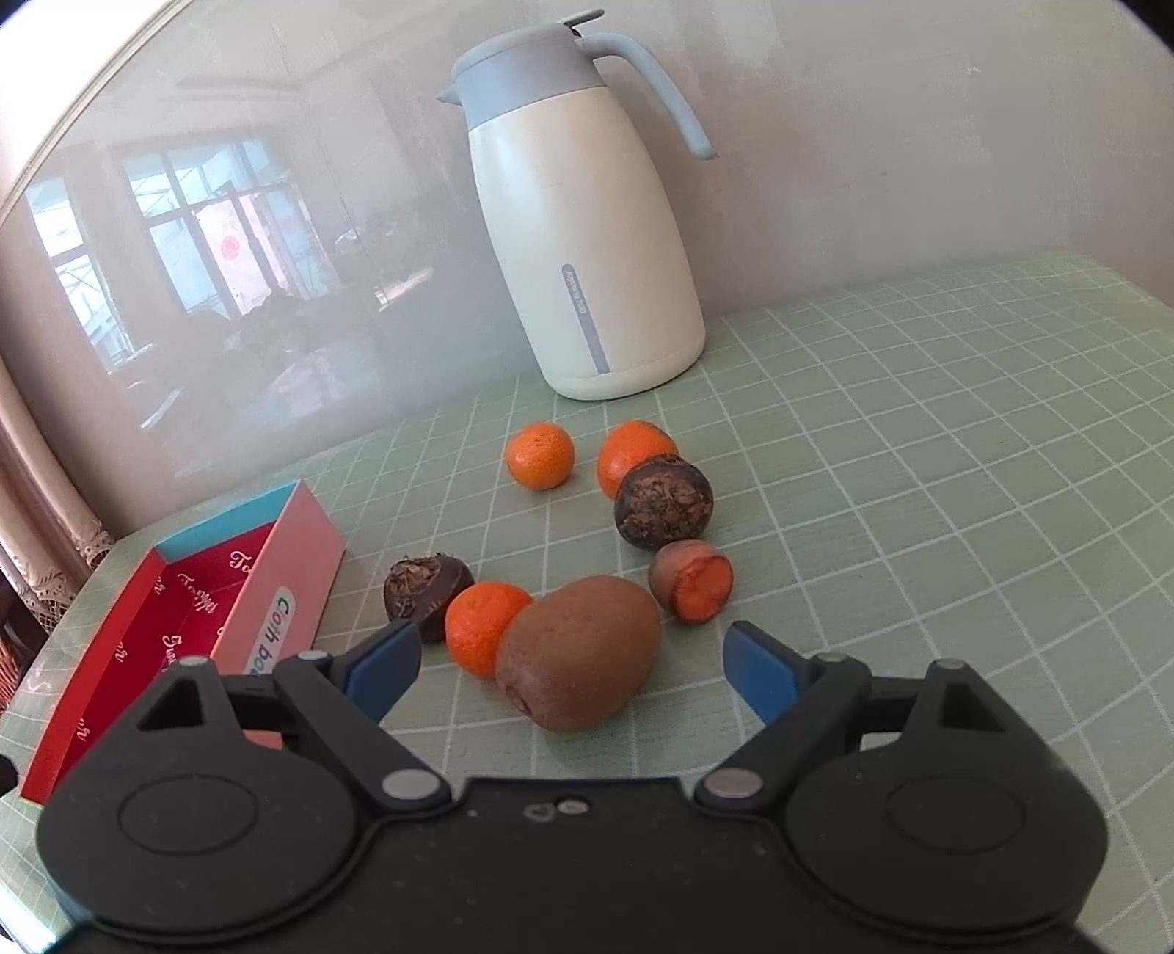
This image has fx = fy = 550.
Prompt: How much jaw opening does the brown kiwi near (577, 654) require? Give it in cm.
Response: Approximately 5.8 cm

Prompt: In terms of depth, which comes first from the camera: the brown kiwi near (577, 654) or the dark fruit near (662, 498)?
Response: The brown kiwi

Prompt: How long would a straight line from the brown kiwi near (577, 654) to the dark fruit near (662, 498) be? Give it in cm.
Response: Approximately 8.7 cm

